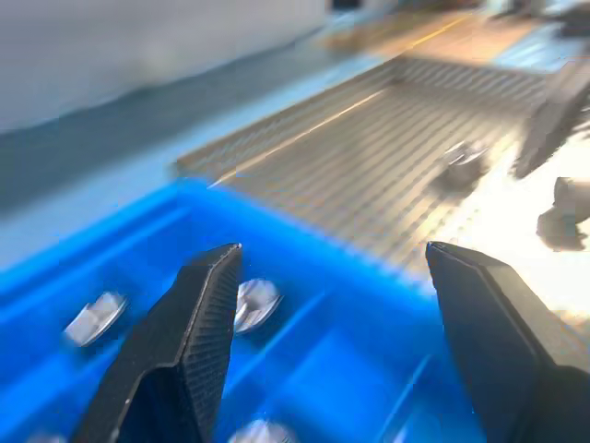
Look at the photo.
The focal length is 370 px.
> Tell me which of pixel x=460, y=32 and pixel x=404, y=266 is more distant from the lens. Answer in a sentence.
Pixel x=460, y=32 is further away.
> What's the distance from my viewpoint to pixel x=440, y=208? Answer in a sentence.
Pixel x=440, y=208 sits about 12 inches away.
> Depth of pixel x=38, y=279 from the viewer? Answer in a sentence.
Pixel x=38, y=279 sits about 7 inches away.
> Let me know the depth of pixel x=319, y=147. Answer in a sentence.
The depth is 16 inches.
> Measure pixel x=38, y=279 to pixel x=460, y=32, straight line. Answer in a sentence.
They're about 36 inches apart.
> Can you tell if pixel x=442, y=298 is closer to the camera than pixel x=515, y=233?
Yes.
